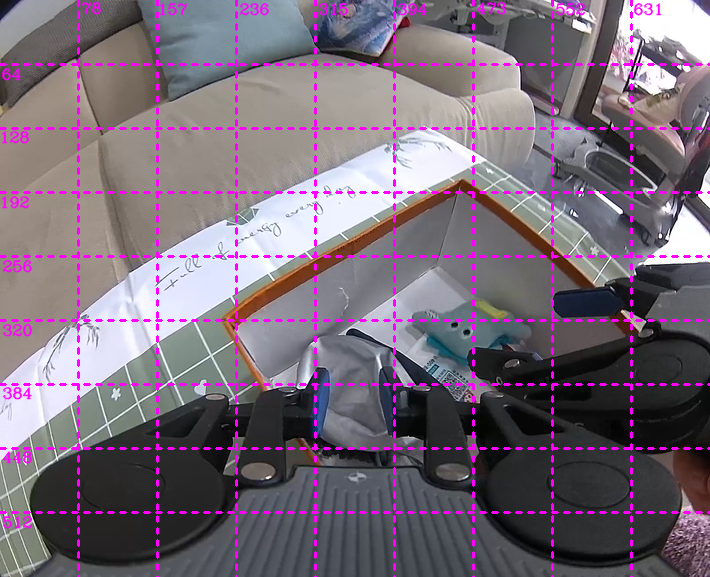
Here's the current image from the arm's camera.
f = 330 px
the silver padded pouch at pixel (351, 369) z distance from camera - 22.7 centimetres
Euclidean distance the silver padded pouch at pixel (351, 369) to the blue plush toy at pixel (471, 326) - 10.4 centimetres
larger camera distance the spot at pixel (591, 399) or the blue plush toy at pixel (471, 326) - the blue plush toy at pixel (471, 326)
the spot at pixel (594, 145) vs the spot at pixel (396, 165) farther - the spot at pixel (594, 145)
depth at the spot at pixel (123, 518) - 3.6 centimetres
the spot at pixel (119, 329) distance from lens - 29.9 centimetres
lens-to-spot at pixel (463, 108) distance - 61.2 centimetres
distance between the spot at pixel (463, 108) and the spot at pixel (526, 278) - 54.5 centimetres
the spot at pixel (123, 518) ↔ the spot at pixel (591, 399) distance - 12.4 centimetres
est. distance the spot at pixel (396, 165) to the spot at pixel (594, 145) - 144.3 centimetres
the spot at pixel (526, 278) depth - 24.5 centimetres
